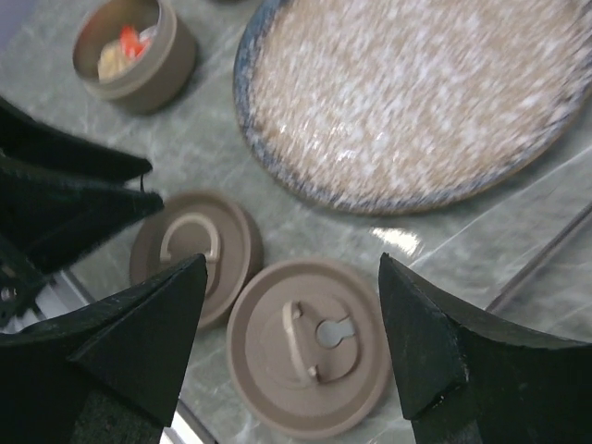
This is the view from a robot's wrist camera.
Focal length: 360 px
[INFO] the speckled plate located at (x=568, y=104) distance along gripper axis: 11.7 cm.
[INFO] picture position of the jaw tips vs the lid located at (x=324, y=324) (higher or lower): Higher.
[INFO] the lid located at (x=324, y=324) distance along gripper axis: 1.9 cm.
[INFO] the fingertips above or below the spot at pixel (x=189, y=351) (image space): Above.
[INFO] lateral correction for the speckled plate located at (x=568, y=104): Right.
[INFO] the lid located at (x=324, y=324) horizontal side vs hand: Right.
